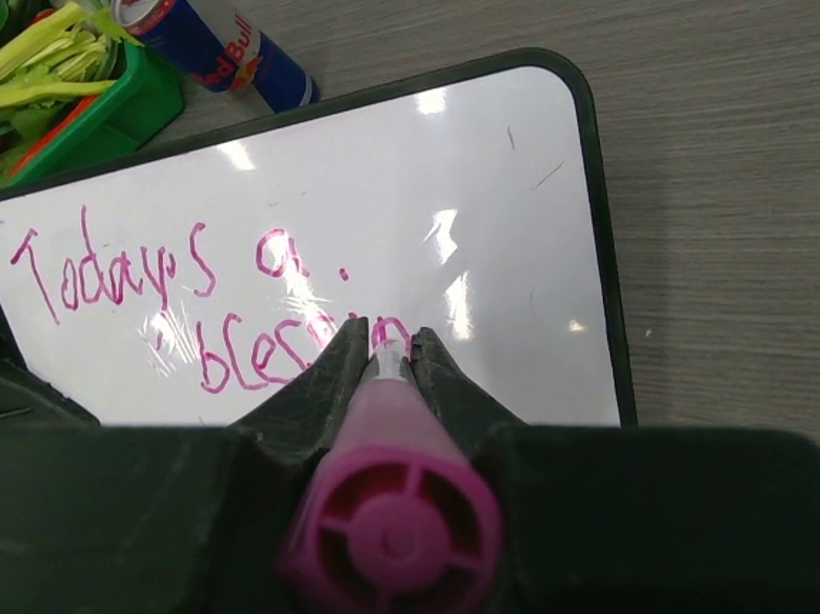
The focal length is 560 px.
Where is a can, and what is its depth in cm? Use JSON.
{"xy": [163, 6], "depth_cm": 29.6}
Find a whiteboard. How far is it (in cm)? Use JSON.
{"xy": [166, 289], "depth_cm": 24.7}
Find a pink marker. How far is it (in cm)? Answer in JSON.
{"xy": [395, 531], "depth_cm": 5.0}
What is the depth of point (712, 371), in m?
0.243
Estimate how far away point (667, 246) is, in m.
0.266
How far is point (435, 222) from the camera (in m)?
0.200
